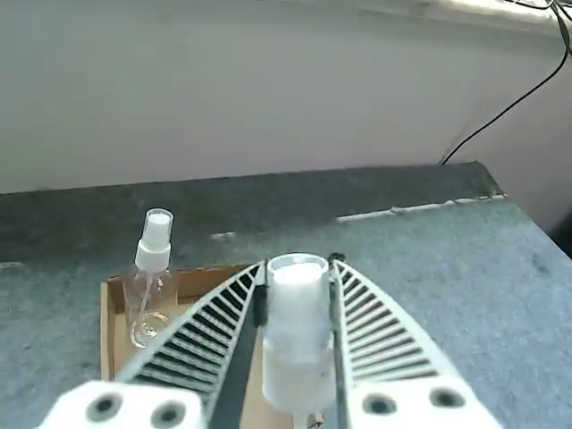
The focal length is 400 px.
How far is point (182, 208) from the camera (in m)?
0.484
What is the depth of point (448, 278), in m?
0.510
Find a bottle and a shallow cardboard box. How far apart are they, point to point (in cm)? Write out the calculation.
Bottle: pixel (149, 285), depth ≈ 30.0 cm
Shallow cardboard box: pixel (197, 281), depth ≈ 38.9 cm
Offset in the image plane ≈ 2.0 cm
Depth offset = 38.9 - 30.0 = 8.9 cm
Straight-line distance = √(offset in the image plane² + depth offset²) = √(2.0² + 8.9²) = 9.1 cm
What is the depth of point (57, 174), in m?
0.444
